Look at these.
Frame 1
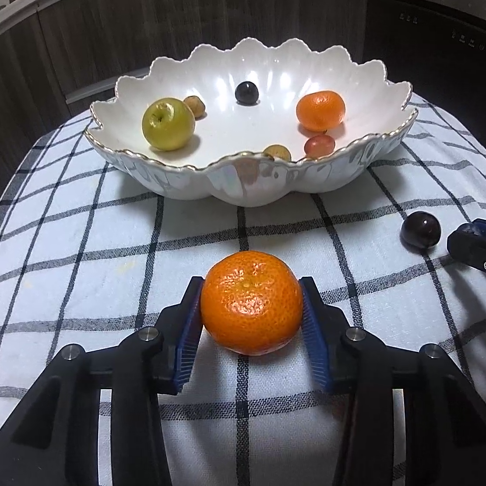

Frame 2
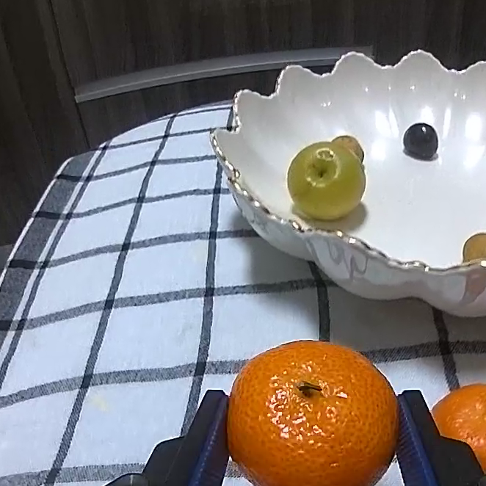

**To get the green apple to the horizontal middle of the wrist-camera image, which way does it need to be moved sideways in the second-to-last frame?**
right

